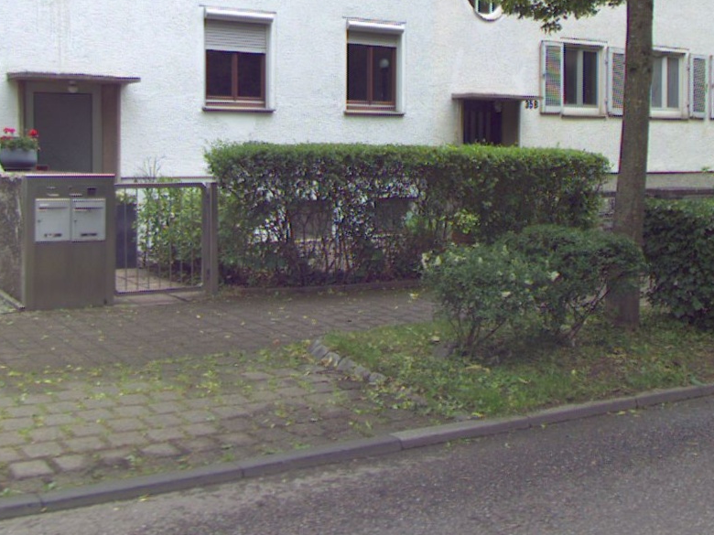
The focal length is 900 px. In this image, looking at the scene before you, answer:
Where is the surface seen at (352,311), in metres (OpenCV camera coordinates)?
(-0.06, 0.38, 8.50)

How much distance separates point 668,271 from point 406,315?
2.26m

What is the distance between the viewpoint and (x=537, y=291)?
664 centimetres

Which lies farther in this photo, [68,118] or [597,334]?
[68,118]

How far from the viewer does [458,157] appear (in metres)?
11.1

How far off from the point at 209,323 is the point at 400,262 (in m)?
3.81

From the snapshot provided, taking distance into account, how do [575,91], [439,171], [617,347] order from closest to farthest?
[617,347]
[439,171]
[575,91]

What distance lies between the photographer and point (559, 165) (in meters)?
12.1

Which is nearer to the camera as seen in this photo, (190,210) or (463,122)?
(190,210)

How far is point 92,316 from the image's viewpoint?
8046 mm

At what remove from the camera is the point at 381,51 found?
50.6ft

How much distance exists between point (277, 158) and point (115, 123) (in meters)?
3.35

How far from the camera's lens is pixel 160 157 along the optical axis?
11920 mm

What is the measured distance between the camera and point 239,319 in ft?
26.0

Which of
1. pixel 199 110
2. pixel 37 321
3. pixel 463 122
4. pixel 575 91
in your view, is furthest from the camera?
pixel 575 91

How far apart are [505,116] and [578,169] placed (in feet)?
12.7

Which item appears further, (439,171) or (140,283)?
(439,171)

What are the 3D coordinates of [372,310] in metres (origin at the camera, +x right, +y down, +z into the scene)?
(0.12, 0.38, 8.73)

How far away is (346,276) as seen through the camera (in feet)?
34.2

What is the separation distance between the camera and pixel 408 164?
10.5 meters

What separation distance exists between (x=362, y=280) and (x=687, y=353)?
4.02 metres

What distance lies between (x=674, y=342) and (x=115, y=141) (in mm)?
7235

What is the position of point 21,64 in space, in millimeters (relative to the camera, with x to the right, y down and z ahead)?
(-4186, -2417, 10665)
